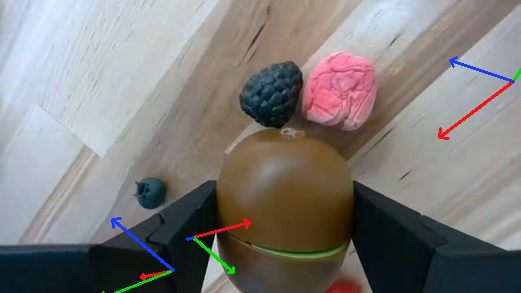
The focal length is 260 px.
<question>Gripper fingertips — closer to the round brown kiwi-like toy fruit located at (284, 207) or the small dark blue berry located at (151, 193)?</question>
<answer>The round brown kiwi-like toy fruit.</answer>
